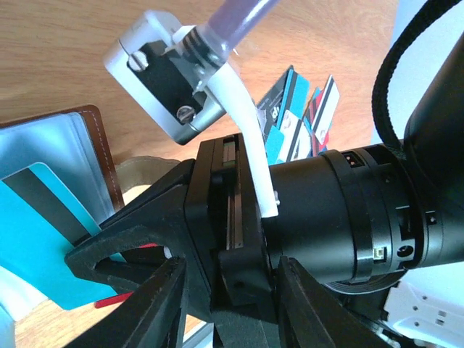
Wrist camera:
Which way is the blue VIP card @ (44, 220), left or right of the gripper jaws? Return JSON.
Answer:
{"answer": "left"}
How much distance separates the camera from the blue VIP card @ (44, 220) in cm? No need to be exact. Return JSON.
Answer:
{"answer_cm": 13}
